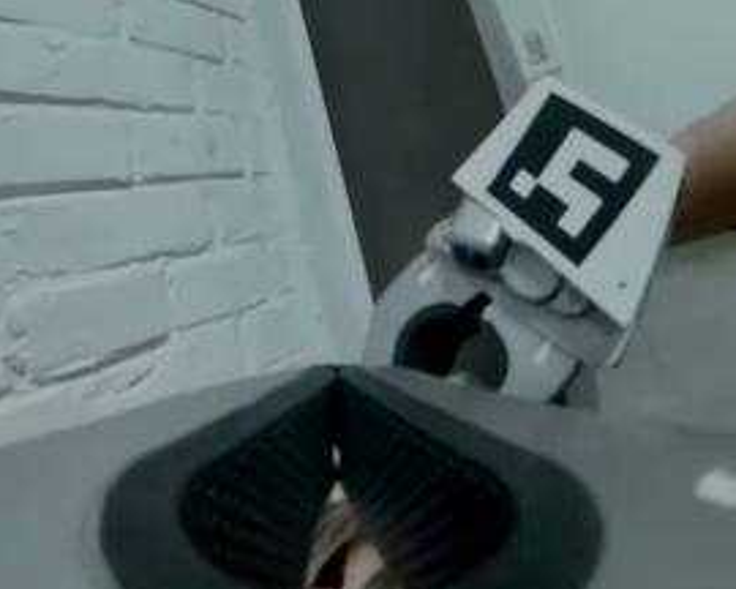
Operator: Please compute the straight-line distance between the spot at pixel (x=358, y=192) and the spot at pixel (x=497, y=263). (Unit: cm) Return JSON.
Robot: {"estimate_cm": 31.1}
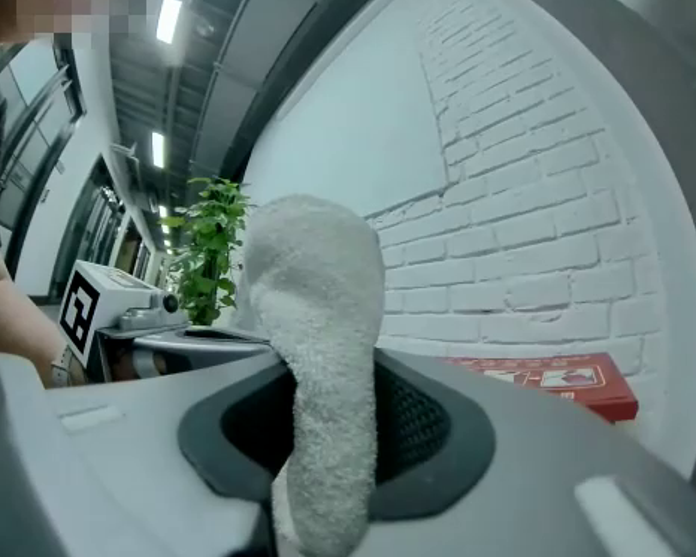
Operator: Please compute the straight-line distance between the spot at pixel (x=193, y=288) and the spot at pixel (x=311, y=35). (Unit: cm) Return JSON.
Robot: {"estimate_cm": 247.9}
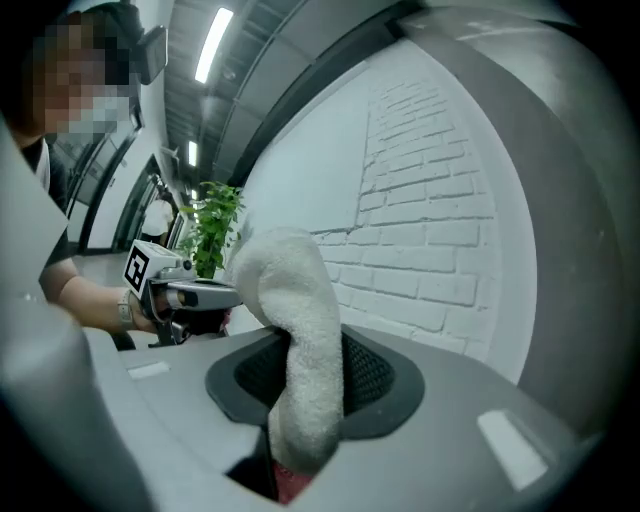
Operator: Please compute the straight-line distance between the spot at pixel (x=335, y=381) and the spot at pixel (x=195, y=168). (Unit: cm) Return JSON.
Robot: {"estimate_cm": 595.1}
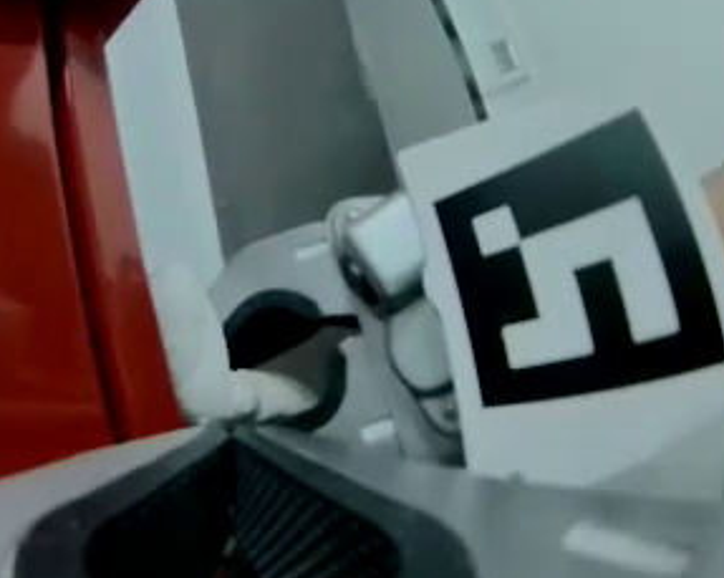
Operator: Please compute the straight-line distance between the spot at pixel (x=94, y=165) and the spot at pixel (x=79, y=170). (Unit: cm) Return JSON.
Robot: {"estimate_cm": 0.5}
